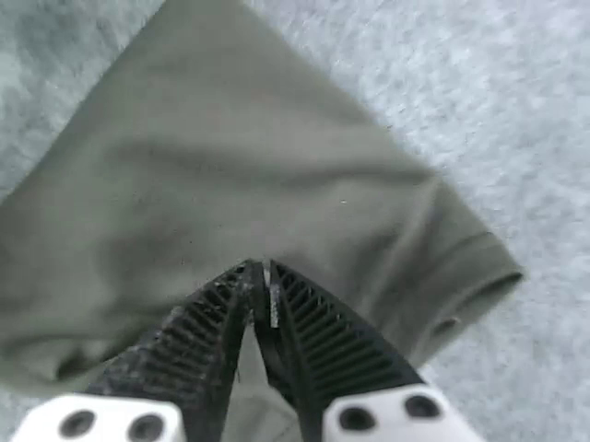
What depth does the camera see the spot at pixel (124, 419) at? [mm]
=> 73
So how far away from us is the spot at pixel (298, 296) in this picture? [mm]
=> 115
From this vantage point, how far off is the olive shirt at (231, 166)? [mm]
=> 182
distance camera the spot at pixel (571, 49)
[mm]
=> 196
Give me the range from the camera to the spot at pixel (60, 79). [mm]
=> 178
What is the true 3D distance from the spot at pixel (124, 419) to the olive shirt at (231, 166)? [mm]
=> 123
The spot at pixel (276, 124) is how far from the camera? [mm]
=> 185
